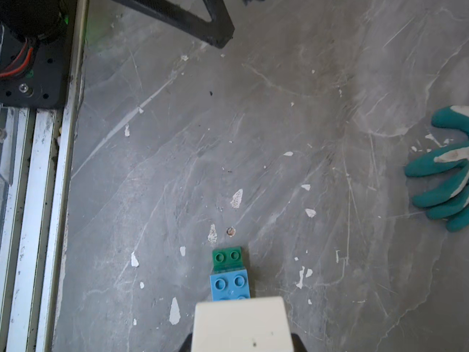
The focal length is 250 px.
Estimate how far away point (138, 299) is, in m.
0.276
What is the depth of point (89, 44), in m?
0.308
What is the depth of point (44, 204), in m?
0.280
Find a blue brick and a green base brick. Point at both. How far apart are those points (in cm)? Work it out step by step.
Blue brick: at (225, 282), depth ≈ 24.6 cm
Green base brick: at (227, 258), depth ≈ 26.5 cm
Gap in the image plane ≈ 1.9 cm
Depth gap = 26.5 - 24.6 = 1.9 cm
Straight-line distance = √(gap in the image plane² + depth gap²) = √(1.9² + 1.9²) = 2.7 cm
